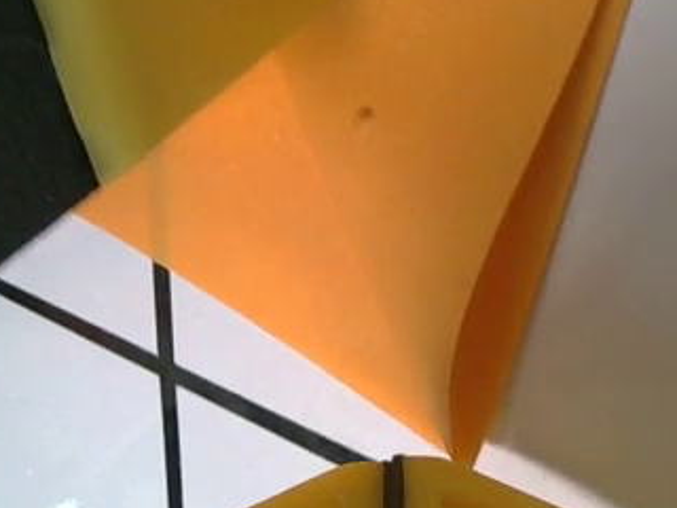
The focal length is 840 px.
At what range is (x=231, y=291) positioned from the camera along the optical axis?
0.125 m

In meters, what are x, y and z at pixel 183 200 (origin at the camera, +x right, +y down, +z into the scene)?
(-0.023, -0.008, 0.125)

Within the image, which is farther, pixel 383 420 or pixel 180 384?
pixel 180 384

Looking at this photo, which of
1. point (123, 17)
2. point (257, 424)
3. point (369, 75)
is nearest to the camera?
point (123, 17)

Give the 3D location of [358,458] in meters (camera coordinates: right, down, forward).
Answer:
(0.003, 0.029, 0.121)

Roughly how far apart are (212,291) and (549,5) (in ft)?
0.223

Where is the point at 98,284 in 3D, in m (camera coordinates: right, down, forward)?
(-0.041, 0.005, 0.146)

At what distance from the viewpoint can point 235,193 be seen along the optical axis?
0.385ft

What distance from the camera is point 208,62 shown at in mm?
76

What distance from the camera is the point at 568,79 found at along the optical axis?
8.3 centimetres

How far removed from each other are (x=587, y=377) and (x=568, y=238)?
1.6 cm

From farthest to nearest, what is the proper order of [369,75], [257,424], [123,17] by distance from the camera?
1. [257,424]
2. [369,75]
3. [123,17]

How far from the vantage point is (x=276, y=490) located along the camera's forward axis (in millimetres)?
135

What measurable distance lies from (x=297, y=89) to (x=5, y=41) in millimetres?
44

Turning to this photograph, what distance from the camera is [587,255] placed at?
0.290ft

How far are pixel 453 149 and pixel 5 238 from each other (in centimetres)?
4.8

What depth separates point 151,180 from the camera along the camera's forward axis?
128 mm

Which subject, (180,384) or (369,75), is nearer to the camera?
(369,75)

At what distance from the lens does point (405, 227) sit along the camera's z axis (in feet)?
0.332

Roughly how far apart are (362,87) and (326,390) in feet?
0.148

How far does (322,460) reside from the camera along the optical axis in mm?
125

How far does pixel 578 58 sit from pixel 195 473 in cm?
9.9

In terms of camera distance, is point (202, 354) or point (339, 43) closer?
point (339, 43)
